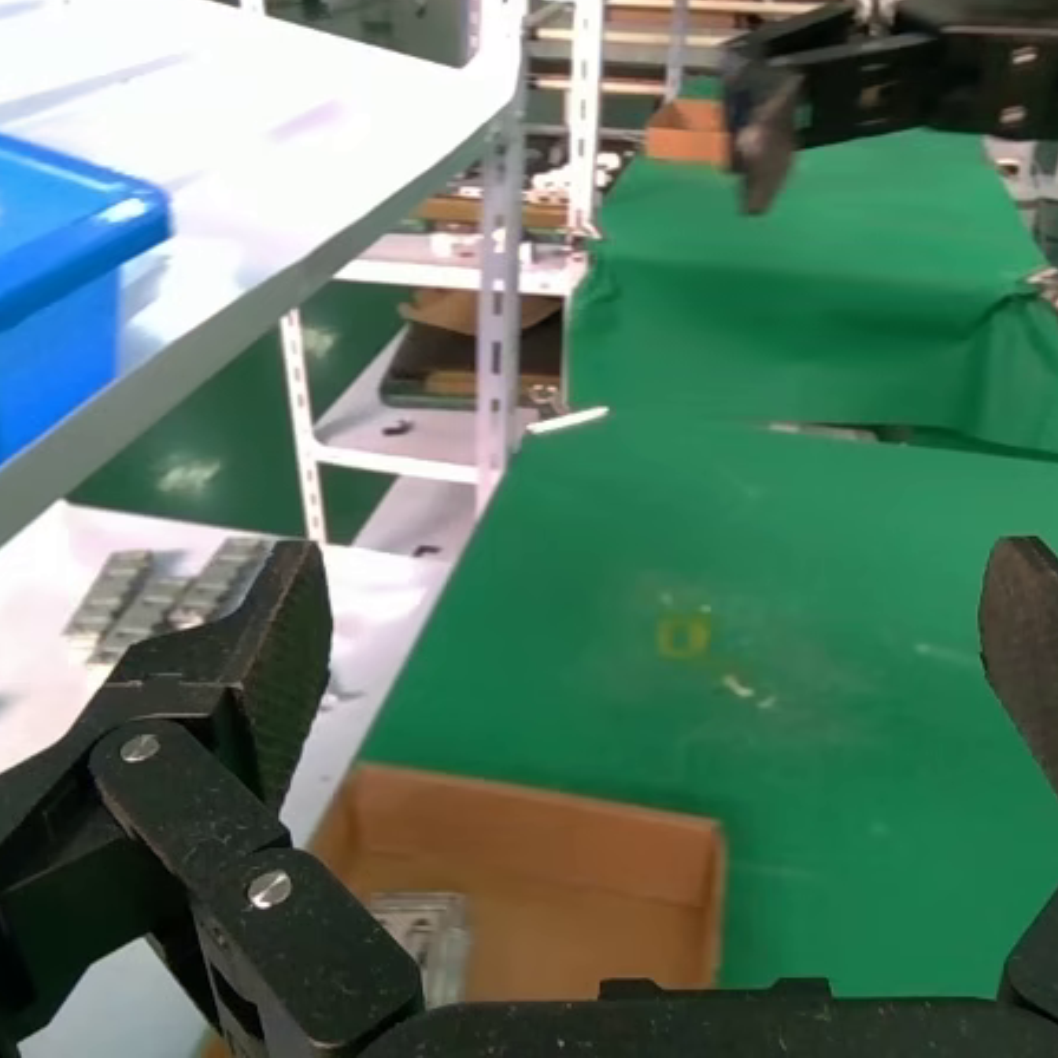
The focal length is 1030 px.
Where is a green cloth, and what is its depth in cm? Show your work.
Location: (832, 312)
Endpoints: (594, 251), (1035, 299)
Size in the image = sqrt((1035 - 594)^2 + (299 - 251)^2) = 444 px
Actual size: about 58.1 cm
Distance = focal length * actual size / size in the image = 1030 * 58.1 / 444 = 134.8 cm
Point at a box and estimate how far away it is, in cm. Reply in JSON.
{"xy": [589, 874], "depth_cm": 51.3}
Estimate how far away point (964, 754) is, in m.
0.60
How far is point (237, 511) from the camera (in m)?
2.16
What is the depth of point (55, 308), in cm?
28.8
